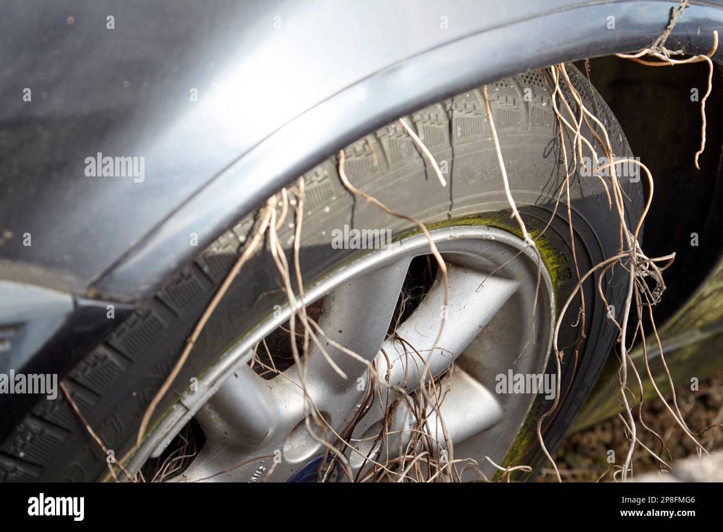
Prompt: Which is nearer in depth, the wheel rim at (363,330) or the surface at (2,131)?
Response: the surface at (2,131)

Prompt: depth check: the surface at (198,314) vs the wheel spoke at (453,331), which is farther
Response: the wheel spoke at (453,331)

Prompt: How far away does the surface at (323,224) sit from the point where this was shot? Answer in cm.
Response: 74.1 cm

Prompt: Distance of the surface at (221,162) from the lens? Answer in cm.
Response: 67.3 cm

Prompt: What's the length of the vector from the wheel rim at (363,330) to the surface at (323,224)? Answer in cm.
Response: 13.6 cm

